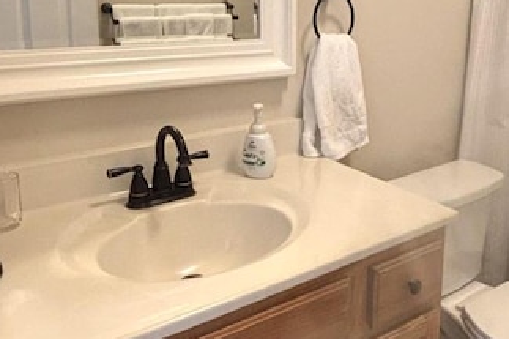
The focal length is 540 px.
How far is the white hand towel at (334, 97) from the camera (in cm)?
142.4
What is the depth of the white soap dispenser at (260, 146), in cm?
126.0
